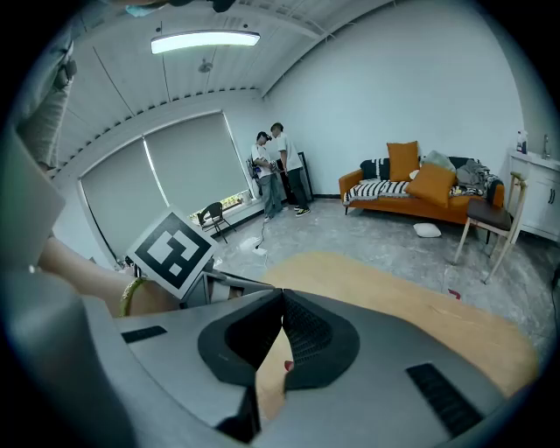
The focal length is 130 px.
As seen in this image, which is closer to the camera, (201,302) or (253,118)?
(201,302)

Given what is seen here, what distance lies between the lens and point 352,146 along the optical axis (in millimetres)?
1681

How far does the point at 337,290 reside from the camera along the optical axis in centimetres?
36.8

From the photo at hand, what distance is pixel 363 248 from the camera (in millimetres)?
1085

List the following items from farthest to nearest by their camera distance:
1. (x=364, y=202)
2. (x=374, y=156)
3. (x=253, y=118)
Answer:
(x=253, y=118)
(x=374, y=156)
(x=364, y=202)

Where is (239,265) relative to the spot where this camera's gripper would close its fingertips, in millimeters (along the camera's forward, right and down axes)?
(1363, -503, 423)

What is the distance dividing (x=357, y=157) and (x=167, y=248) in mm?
2284

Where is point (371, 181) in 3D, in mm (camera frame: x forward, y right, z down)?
(1483, 1157, -569)

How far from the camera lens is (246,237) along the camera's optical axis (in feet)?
6.984

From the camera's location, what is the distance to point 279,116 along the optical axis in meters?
2.412

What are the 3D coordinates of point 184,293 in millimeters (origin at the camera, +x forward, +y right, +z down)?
(88, -83, 58)

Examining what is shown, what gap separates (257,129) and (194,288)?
10.944 ft

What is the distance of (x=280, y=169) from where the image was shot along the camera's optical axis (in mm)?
2635

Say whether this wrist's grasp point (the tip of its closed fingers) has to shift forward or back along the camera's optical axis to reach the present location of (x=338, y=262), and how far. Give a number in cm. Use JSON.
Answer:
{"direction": "forward", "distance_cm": 36.7}

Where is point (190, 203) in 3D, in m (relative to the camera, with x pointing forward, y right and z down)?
(2.306, -1.852, -0.435)

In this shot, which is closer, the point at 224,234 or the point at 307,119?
the point at 307,119

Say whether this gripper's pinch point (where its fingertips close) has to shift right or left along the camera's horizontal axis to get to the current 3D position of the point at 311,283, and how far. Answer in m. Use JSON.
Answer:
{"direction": "right", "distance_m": 0.107}

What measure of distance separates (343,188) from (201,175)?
2.573 m

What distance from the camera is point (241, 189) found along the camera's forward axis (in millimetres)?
2816

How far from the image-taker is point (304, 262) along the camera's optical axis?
21.10 inches

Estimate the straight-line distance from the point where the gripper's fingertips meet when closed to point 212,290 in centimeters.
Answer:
6.8

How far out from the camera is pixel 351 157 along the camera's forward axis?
178.9cm

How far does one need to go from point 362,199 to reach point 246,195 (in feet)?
7.451

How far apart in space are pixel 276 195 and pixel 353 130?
1.722 meters

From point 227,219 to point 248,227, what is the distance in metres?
0.564

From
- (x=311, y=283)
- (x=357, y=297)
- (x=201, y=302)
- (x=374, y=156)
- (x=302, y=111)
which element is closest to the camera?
(x=201, y=302)

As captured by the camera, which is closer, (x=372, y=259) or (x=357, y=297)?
(x=357, y=297)
